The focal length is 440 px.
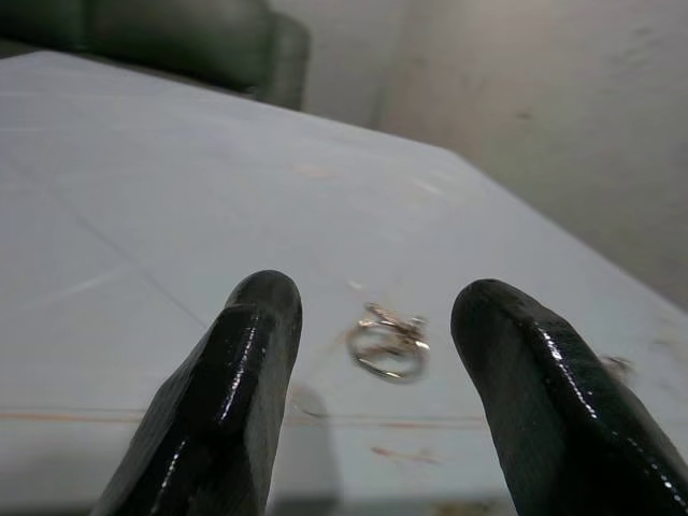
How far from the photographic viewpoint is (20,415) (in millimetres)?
133

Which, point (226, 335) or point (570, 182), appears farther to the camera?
point (570, 182)

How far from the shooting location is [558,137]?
91.7 centimetres

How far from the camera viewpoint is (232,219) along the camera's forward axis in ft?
1.017

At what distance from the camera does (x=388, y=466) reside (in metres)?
0.160

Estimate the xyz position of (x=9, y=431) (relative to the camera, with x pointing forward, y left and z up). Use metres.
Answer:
(0.127, 0.100, -0.052)

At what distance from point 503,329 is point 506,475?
26 millimetres

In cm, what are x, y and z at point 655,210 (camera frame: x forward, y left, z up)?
(80.8, -56.7, 8.6)

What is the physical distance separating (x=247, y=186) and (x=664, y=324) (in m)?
0.394

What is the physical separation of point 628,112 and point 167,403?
39.12 inches

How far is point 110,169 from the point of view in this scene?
32.5 centimetres

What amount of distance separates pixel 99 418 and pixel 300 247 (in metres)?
0.178

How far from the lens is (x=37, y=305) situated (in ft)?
0.577

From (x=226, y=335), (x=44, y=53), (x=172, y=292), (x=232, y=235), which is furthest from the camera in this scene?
(x=44, y=53)

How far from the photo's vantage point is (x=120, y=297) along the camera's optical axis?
0.197 m

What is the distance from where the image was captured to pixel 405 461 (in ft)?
0.537

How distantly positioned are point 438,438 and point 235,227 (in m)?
0.192

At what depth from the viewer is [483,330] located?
0.091 meters

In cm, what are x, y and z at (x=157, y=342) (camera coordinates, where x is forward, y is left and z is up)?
(17.9, 7.9, -3.6)

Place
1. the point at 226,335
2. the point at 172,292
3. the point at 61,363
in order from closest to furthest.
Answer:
the point at 226,335
the point at 61,363
the point at 172,292

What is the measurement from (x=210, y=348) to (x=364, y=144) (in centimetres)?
71.8

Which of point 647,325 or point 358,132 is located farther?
point 358,132
